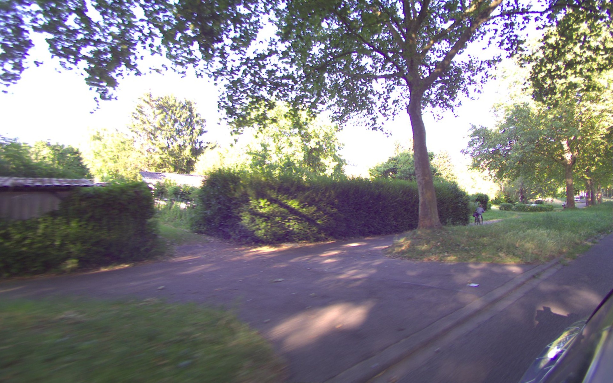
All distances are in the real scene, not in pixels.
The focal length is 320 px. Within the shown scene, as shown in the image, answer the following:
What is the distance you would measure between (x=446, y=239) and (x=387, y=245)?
276cm

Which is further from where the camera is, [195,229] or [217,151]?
[217,151]

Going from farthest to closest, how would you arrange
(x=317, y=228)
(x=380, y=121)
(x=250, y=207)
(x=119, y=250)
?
(x=380, y=121) > (x=317, y=228) > (x=250, y=207) > (x=119, y=250)

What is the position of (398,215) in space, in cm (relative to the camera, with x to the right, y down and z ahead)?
(530, 145, 1737)

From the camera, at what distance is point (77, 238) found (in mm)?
8295

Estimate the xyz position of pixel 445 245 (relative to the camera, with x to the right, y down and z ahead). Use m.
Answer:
(3.97, 1.53, 8.76)

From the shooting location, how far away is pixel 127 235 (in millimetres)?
9199

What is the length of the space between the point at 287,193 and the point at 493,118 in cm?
3380

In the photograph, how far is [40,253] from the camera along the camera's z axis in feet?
25.6

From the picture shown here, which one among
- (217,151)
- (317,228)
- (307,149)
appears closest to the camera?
(317,228)

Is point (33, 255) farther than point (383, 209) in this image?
No

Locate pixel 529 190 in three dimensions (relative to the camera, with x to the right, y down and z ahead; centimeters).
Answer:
(3878, 45, 5419)

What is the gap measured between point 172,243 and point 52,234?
408 cm

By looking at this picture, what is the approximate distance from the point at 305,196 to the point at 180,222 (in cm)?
814

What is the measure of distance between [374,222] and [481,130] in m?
22.9

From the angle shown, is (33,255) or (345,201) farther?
(345,201)

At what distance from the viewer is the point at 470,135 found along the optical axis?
37448 mm

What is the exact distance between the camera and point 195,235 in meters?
13.4

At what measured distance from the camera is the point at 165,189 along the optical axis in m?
21.9

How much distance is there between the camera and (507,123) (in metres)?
30.1

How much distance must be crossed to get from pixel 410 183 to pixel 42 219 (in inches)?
668

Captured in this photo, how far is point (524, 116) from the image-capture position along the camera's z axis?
2660 cm

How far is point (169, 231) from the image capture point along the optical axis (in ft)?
46.3
